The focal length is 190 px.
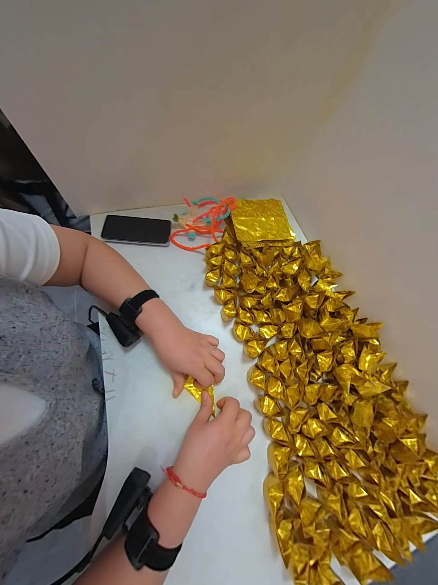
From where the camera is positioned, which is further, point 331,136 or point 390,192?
point 390,192

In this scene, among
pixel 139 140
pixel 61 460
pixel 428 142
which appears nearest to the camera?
pixel 61 460

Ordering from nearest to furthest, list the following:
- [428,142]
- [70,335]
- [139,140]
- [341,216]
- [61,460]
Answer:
[61,460]
[70,335]
[139,140]
[428,142]
[341,216]

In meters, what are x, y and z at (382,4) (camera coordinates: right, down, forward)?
(0.215, -0.379, 0.255)

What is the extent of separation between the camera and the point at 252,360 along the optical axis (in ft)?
1.340

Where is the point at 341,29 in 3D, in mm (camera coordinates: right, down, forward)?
(163, -349, 258)

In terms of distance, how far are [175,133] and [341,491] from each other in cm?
69.1

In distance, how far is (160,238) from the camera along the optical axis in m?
0.482

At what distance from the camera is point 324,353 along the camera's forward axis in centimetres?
38.5

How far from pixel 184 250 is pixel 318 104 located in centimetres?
40.4

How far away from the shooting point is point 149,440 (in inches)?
13.14

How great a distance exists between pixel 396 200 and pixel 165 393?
0.799 m

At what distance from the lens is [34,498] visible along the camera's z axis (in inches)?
7.30

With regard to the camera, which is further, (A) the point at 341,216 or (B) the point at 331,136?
(A) the point at 341,216

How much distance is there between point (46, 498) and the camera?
7.77 inches

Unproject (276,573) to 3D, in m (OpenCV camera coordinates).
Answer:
(0.084, 0.414, 0.286)

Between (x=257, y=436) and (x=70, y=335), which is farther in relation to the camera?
(x=257, y=436)

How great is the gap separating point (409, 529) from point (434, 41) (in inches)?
31.33

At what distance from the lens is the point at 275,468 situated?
12.65 inches

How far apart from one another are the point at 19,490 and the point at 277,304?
0.446 metres

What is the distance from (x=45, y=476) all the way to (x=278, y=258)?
50.7cm

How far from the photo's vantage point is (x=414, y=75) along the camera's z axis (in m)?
0.363

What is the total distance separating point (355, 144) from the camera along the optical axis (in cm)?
49.3
